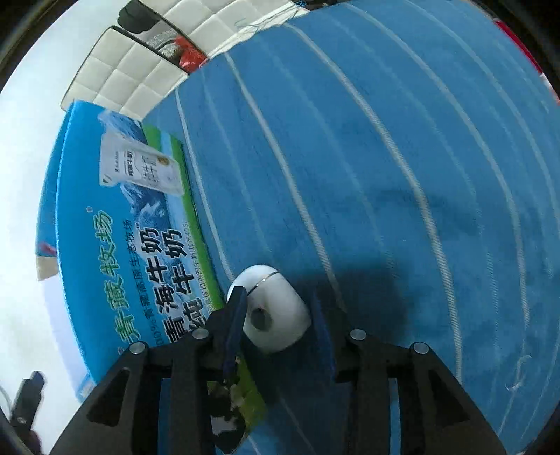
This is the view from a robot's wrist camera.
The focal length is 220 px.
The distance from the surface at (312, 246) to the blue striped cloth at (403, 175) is 9 centimetres.
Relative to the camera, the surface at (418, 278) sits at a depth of 13 centimetres.
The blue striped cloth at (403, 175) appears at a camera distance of 13 centimetres.
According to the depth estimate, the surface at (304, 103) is 16 centimetres from the camera.
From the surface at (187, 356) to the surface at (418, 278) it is 15 centimetres.
